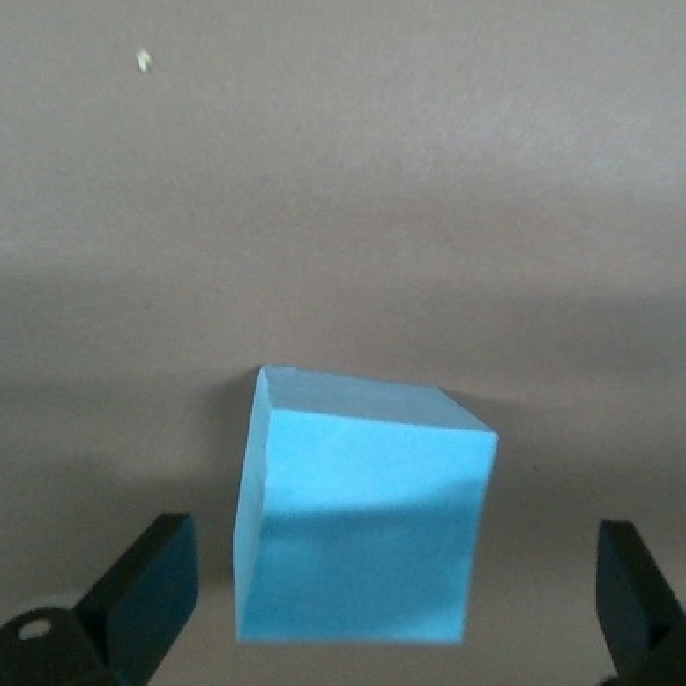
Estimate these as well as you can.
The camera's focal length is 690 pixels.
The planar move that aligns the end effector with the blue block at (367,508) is 7 mm left and 15 mm up.
